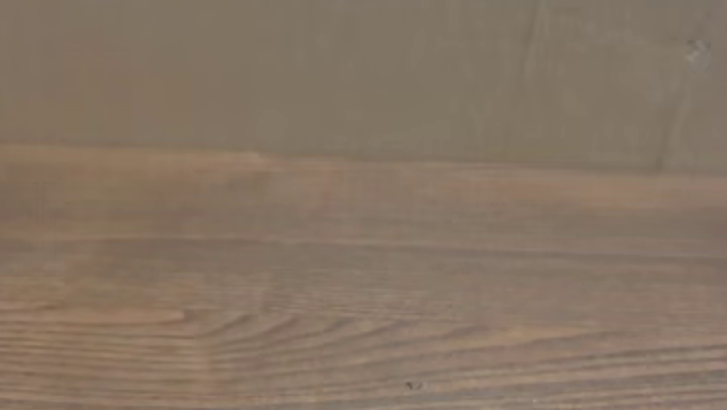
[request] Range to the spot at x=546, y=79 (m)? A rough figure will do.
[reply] Roughly 0.60 metres.
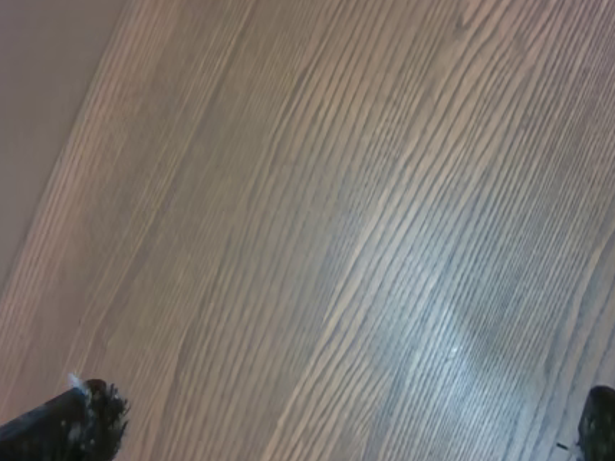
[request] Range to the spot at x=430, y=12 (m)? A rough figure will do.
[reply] Roughly 0.39 metres.
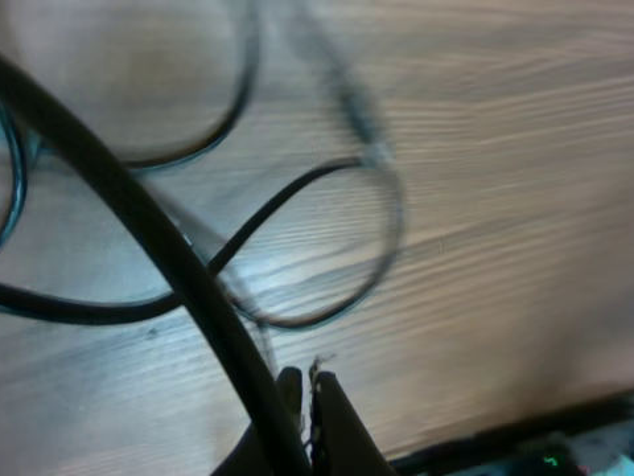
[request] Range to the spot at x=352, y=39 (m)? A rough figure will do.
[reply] Roughly 0.19 metres.
